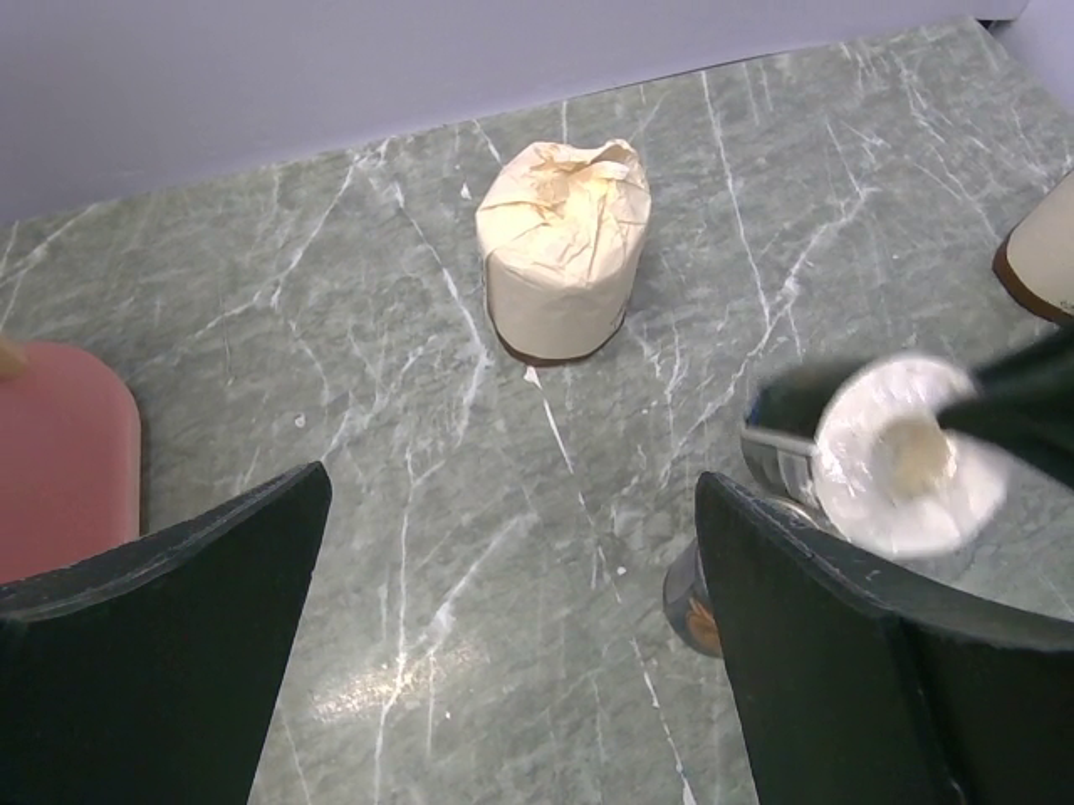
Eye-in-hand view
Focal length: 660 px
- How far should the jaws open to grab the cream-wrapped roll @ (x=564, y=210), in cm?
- The cream-wrapped roll @ (x=564, y=210): about 10.4 centimeters.
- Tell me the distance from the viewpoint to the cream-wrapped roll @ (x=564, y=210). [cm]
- It's 42.4 centimeters away.
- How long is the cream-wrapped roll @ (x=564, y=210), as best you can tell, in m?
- That's around 0.149 meters.
